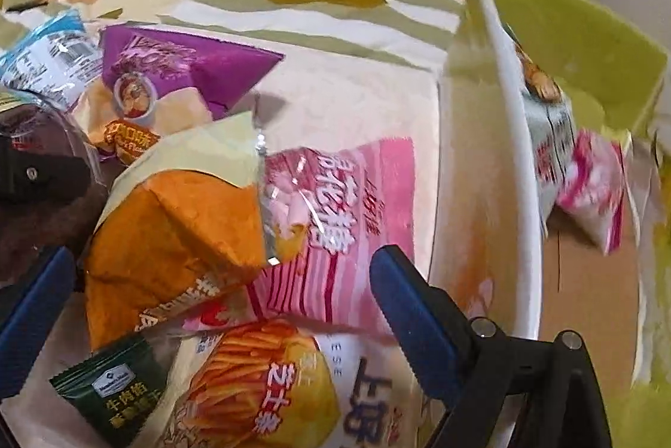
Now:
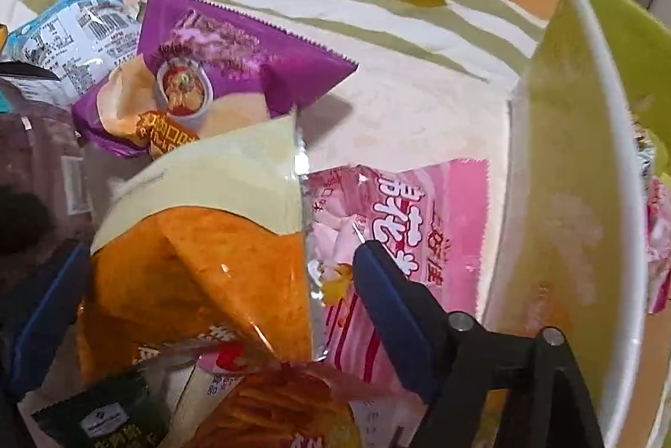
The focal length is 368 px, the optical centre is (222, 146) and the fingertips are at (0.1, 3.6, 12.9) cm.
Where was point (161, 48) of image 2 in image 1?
[113, 67]
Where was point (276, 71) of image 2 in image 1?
[207, 70]
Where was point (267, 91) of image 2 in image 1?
[200, 86]
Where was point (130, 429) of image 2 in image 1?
[137, 387]
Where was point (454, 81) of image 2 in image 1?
[385, 72]
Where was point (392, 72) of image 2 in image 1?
[329, 70]
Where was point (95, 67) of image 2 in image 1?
[68, 91]
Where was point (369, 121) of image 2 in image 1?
[312, 114]
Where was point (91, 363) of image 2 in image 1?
[99, 327]
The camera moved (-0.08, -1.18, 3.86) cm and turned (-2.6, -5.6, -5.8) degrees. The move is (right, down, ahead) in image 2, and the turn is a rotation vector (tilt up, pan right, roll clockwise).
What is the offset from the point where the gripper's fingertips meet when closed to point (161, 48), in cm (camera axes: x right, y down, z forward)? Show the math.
Same point in image 1: (113, 67)
Lens distortion: too large to triangulate
Depth by eye ≈ 17.3 cm
Right of the camera ≈ -2.9 cm
Down from the camera ≈ -4.8 cm
Offset = (right, down, depth) - fingertips = (-2.9, -4.8, 17.3) - (0.1, 3.6, 12.9) = (-3.0, -8.4, 4.4) cm
If I closed now, would that point be between the fingertips? no
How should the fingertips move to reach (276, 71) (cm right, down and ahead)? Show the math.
Same point in image 1: (207, 70)
Lens distortion: too large to triangulate
Depth by eye ≈ 17.0 cm
Right of the camera = (x - centre x) × depth / focal length = (276 - 222) × 17.0 / 368 = 2.5 cm
Down from the camera = (y - centre y) × depth / focal length = (71 - 146) × 17.0 / 368 = -3.5 cm
Offset = (right, down, depth) - fingertips = (2.5, -3.5, 17.0) - (0.1, 3.6, 12.9) = (2.4, -7.1, 4.1) cm
If I closed now, would that point be between the fingertips? no
